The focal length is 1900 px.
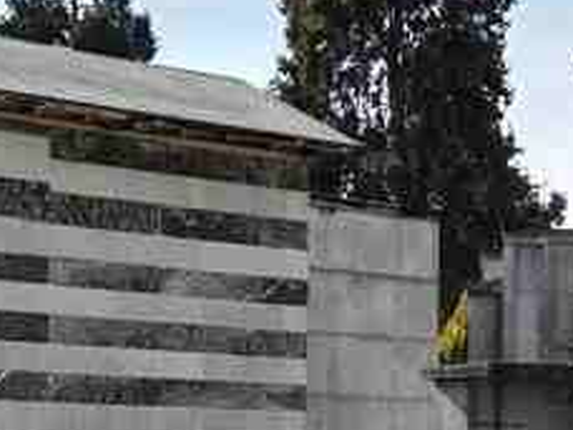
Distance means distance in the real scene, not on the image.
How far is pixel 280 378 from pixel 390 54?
1170 inches

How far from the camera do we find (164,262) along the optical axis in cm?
1717

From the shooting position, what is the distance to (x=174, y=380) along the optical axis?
17.0 m

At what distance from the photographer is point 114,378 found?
54.7ft

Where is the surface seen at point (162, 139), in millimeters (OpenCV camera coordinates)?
(-1089, -668, 17347)

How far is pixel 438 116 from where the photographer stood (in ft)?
150

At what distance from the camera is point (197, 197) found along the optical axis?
1754cm

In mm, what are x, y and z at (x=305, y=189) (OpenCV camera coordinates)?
(188, -238, 18302)

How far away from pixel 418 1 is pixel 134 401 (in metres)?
31.4

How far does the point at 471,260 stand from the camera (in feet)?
149

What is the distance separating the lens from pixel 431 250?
84.9 ft

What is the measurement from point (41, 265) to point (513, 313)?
12.7 m

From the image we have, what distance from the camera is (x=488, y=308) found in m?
28.5

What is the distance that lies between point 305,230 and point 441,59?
28520mm

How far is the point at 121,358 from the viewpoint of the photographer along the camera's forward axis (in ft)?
55.0

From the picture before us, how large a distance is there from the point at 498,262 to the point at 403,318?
33.4 feet

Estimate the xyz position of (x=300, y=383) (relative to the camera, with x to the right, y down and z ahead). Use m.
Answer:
(0.13, 1.57, 17.79)
